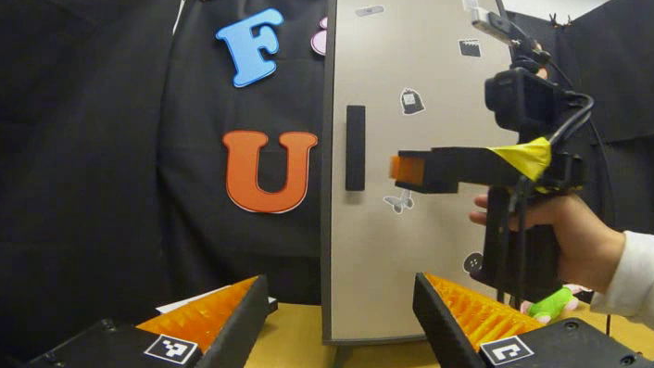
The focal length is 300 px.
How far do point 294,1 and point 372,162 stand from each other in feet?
3.096

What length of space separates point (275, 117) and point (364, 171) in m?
0.542

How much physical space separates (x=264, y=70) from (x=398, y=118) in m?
0.651

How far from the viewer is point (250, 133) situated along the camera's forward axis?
35.52 inches

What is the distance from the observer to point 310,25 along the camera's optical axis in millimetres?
949

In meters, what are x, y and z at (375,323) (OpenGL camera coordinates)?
(0.083, -0.295, -0.490)

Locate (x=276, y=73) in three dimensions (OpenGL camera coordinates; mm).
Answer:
(-178, 419, -931)

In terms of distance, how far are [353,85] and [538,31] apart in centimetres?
105.7

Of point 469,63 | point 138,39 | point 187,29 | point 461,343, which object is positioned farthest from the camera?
point 187,29

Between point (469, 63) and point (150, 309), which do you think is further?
point (150, 309)

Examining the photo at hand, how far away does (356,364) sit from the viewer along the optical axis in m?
0.563

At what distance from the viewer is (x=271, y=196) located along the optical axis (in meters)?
0.884

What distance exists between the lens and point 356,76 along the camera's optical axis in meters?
0.466

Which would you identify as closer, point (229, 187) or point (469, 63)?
point (469, 63)

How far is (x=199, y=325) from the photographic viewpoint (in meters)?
0.102

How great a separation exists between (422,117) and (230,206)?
2.167ft

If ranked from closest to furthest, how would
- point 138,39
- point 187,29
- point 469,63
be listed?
point 469,63
point 138,39
point 187,29

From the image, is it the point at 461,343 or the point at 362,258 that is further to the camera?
the point at 362,258

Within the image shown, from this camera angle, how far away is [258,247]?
88.6cm

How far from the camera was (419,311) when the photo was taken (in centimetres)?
14.6

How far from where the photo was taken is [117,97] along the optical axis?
0.704 meters

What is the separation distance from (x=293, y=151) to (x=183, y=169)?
1.203 ft

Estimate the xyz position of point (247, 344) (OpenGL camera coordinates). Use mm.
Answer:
(-38, -87, -118)
